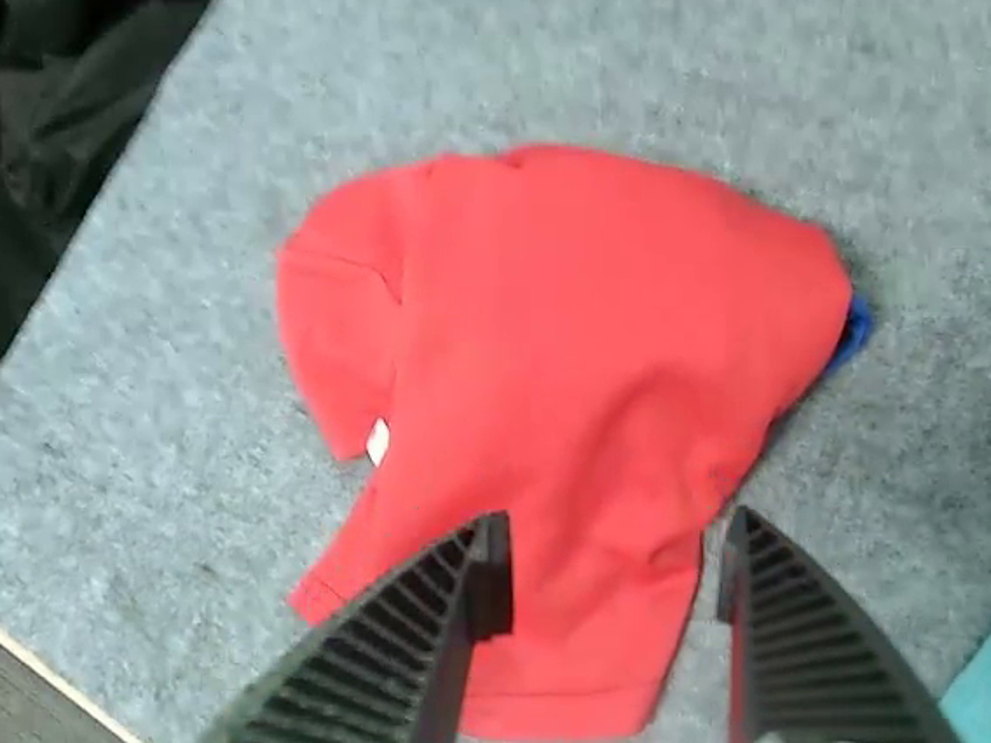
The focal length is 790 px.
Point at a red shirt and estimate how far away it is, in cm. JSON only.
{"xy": [559, 365], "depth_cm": 26.5}
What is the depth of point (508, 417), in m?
0.27
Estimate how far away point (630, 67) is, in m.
0.35
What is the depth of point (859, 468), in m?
0.29
